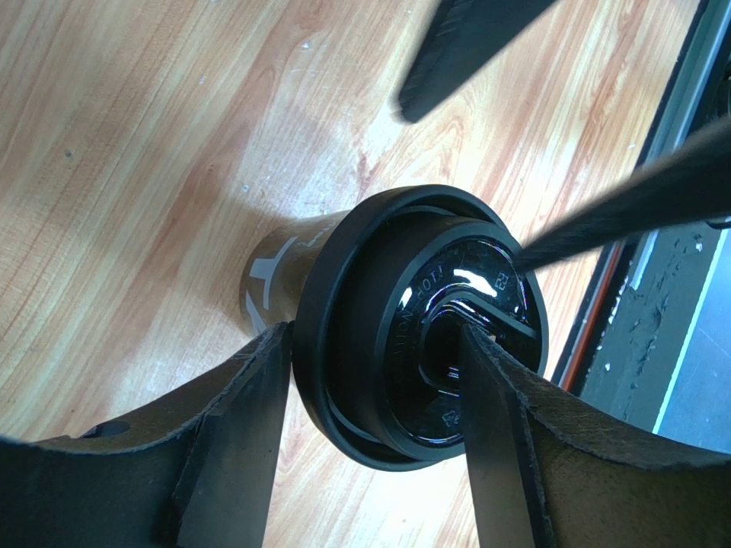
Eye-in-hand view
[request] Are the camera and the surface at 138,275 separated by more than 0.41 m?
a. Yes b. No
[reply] b
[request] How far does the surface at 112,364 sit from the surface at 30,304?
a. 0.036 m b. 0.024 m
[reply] a
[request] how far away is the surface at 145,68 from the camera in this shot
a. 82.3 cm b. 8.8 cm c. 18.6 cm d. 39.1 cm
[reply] c
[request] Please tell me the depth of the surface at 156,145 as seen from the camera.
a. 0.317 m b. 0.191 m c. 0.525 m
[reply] b
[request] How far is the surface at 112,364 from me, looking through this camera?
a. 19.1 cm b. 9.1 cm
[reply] a
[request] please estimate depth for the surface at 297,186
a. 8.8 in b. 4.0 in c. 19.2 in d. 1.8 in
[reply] a
